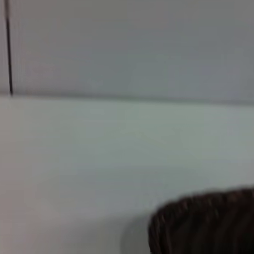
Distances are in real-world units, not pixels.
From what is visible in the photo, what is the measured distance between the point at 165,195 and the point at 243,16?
0.27 metres

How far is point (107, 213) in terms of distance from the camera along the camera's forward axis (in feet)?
1.32

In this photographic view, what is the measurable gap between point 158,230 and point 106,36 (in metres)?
0.28

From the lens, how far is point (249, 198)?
32.2cm

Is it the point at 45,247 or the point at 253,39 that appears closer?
the point at 45,247

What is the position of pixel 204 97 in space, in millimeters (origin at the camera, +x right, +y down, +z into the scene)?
(130, -49, 567)

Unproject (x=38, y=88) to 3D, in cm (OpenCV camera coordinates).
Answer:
(-13.1, -5.7, 50.5)

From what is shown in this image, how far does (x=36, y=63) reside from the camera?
47.5 centimetres

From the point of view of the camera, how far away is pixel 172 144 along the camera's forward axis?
49.4cm

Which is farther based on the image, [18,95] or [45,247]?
[18,95]

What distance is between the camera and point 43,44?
0.46m

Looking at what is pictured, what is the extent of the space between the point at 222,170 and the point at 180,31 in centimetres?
20.2

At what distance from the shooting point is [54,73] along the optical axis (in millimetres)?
491

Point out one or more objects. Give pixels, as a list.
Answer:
- brown basket (233,228)

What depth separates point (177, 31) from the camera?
47.1 cm

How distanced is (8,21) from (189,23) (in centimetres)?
23.5

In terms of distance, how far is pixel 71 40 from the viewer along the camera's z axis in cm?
45.7
